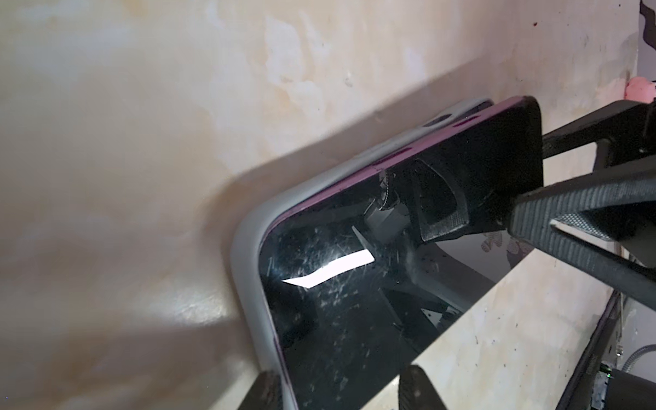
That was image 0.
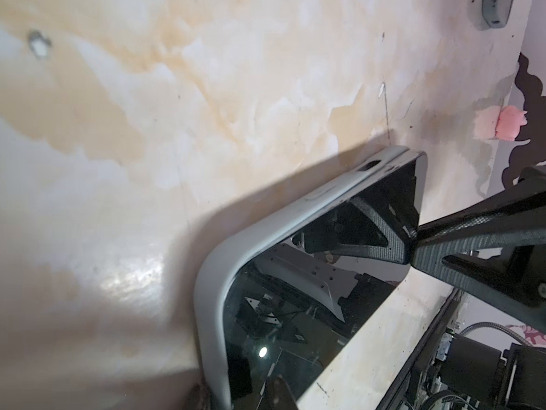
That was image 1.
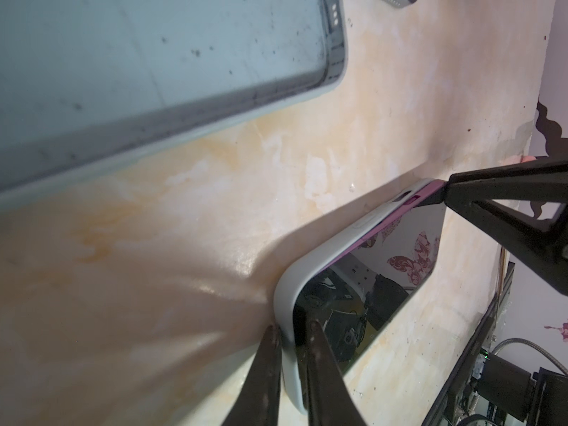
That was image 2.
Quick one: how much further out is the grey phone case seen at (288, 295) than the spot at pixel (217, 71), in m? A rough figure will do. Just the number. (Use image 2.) 0.03
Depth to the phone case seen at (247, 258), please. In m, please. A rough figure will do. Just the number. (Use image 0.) 0.10
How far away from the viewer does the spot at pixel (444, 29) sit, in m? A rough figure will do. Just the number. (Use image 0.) 0.15
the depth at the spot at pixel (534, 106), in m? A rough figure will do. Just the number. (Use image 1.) 0.60
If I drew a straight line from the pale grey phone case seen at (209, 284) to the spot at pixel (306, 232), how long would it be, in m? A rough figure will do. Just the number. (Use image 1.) 0.04
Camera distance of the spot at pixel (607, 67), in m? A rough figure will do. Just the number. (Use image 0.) 0.36
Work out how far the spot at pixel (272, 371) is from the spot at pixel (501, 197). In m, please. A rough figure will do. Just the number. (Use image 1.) 0.17
